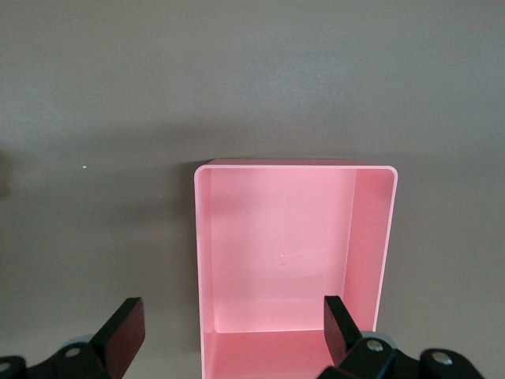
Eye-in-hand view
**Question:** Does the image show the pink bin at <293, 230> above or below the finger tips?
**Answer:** above

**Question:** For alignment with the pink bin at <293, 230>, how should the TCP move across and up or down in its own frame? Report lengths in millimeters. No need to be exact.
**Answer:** right 75, down 39

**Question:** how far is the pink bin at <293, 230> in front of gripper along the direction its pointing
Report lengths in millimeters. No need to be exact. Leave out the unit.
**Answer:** 311

